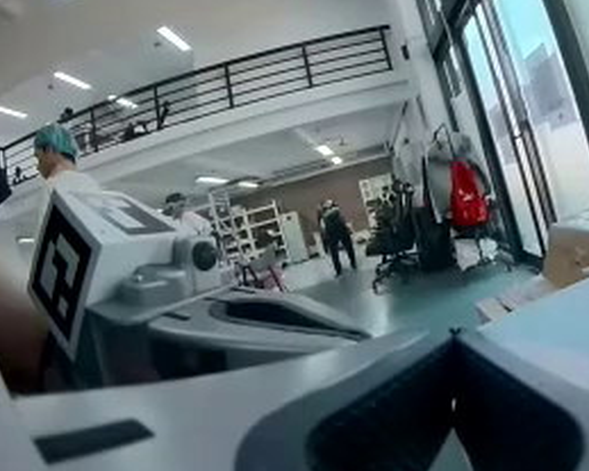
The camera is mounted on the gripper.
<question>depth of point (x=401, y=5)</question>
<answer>345.4 cm.</answer>
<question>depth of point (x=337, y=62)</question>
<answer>443.6 cm.</answer>
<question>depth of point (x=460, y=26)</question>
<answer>258.6 cm.</answer>
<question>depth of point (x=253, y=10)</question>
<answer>455.0 cm.</answer>
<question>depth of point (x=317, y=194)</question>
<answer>537.6 cm.</answer>
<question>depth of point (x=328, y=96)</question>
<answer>439.9 cm.</answer>
